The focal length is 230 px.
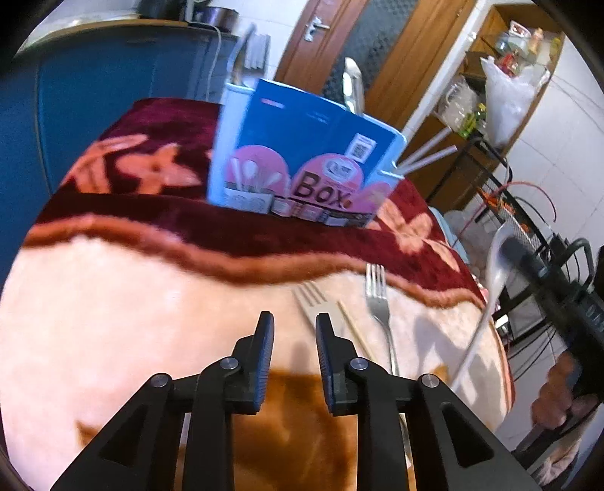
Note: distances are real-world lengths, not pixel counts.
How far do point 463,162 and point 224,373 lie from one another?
26.44 inches

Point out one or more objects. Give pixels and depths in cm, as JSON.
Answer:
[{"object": "desk", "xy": [113, 302], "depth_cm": 11.4}, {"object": "white spoon", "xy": [497, 257], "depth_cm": 12.3}]

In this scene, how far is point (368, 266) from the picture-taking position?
0.701 feet

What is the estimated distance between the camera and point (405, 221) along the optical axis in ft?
1.136

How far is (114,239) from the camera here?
0.453 ft

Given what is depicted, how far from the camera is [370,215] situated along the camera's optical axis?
25.6 centimetres

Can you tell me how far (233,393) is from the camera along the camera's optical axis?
6.7 cm

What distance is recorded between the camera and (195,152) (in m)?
0.242

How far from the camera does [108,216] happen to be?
14.6 centimetres

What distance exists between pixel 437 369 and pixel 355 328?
3.88 inches

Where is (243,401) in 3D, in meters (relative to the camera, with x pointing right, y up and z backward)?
(-0.017, -0.047, -0.064)

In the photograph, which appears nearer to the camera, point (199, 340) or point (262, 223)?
point (199, 340)

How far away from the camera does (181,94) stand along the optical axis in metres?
0.752

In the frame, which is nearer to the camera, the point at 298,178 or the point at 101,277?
the point at 101,277

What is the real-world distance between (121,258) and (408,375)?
0.238 metres

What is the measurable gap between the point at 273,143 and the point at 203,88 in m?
1.191

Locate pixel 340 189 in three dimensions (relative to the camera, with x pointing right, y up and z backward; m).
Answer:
(0.039, 0.062, -0.201)

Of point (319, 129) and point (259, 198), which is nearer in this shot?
point (319, 129)
